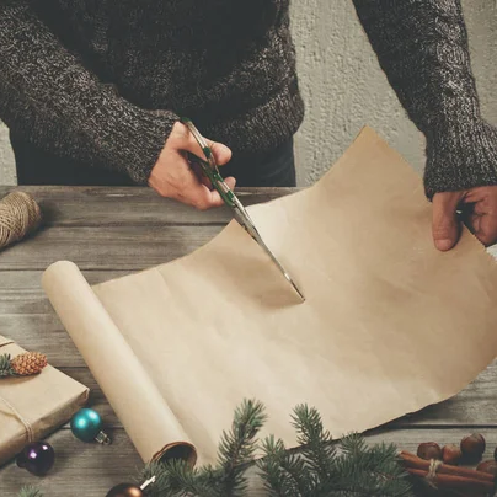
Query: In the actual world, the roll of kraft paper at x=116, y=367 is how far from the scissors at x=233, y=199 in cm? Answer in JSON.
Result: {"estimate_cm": 25.7}
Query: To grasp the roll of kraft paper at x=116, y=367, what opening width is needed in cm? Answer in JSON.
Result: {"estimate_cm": 4.3}
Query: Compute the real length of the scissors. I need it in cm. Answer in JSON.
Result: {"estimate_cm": 24.1}
